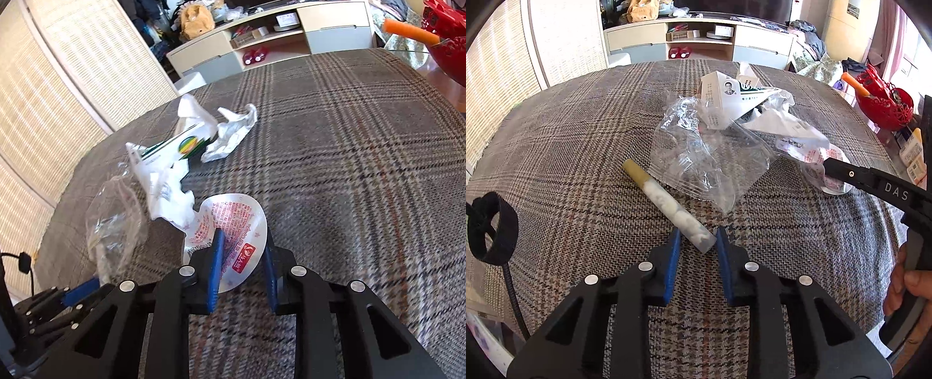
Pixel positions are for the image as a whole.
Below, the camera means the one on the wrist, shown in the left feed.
please estimate depth for the round foil lid at (230,222)
Answer: About 12.3 centimeters.
Say the depth of the surface at (273,148).
Answer: 17.5 centimeters from the camera.
Depth comparison between the surface at (189,173) and the surface at (161,326): which is farther?
Answer: I think the surface at (189,173).
